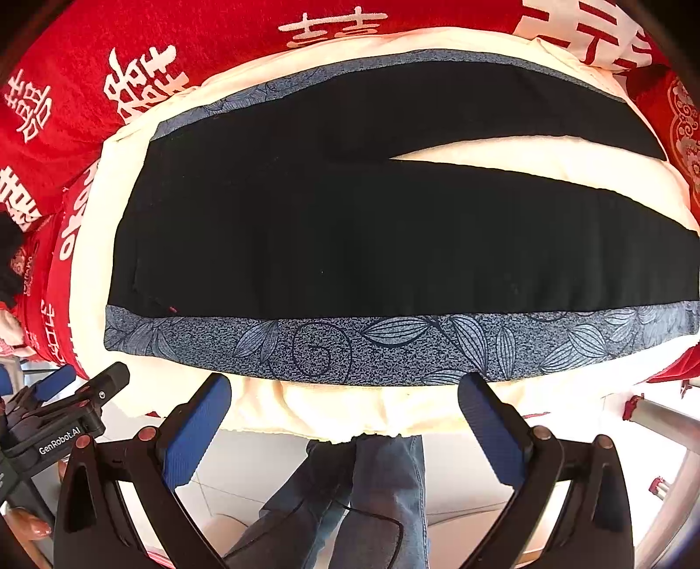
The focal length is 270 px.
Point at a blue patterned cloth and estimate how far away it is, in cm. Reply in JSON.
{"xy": [402, 350], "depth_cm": 18.7}
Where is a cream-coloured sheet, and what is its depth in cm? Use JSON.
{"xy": [314, 412], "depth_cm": 22.3}
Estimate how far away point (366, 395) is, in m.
0.21
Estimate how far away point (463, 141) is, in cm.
19.9
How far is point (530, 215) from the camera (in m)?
0.18
